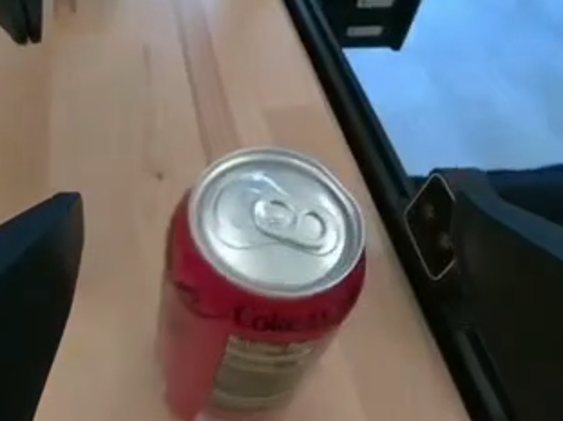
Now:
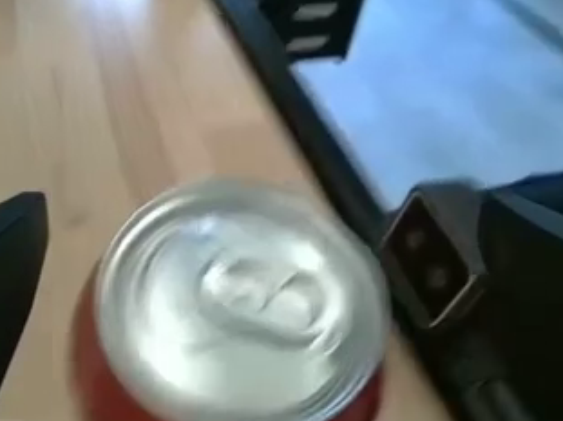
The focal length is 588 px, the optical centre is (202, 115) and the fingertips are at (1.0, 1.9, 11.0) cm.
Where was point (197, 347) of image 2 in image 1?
[247, 245]
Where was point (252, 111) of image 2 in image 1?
[307, 94]
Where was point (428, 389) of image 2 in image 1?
[424, 325]
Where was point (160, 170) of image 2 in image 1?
[229, 136]
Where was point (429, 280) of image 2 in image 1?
[440, 242]
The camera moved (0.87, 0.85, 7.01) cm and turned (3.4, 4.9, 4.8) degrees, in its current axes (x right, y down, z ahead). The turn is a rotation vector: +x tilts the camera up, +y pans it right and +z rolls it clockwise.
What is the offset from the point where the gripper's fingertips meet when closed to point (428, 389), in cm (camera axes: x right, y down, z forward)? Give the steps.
Match in image 1: (424, 325)
Lens distortion: small
Corrected for the turn = (424, 325) rotated by (-3.4, -4.9, -4.8) degrees = (390, 341)
Parallax in y = 341 - 389 = -48 px
Pixels from centre = 341 - 115 = 226 px
Depth = (focal length * move down - pixels from centre * move ahead) / parallax = (588 * 0.85 - 226 * 7.01) / (-48) = (499.8 - 1584.26) / (-48) = -1084.46 / (-48) = 22.6 cm
Right of the camera = (x - centre x) * depth / focal length = (428 - 202) * 22.6 / 588 = 8.7 cm
Down from the camera = (y - centre y) * depth / focal length = (389 - 115) * 22.6 / 588 = 10.5 cm
Offset = (right, down, depth) - fingertips = (8.7, 10.5, 22.6) - (1.0, 1.9, 11.0) = (7.7, 8.6, 11.6) cm
Between the fingers? no
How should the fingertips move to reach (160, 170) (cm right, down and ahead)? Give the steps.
Match in image 1: (229, 136)
Lens distortion: small
Corrected for the turn = (229, 136) rotated by (-3.4, -4.9, -4.8) degrees = (182, 171)
Parallax in x = 182 - 160 = 22 px
Pixels from centre = 182 - 202 = -20 px
Depth = (focal length * move right - pixels from centre * move ahead) / parallax = (588 * 0.87 - (-20) * 7.01) / 22 = (511.56 - (-140.2)) / 22 = 651.76 / 22 = 29.6 cm
Right of the camera = (x - centre x) * depth / focal length = (160 - 202) * 29.6 / 588 = -2.1 cm
Down from the camera = (y - centre y) * depth / focal length = (170 - 115) * 29.6 / 588 = 2.8 cm
Offset = (right, down, depth) - fingertips = (-2.1, 2.8, 29.6) - (1.0, 1.9, 11.0) = (-3.1, 0.9, 18.6) cm
Between the fingers? no
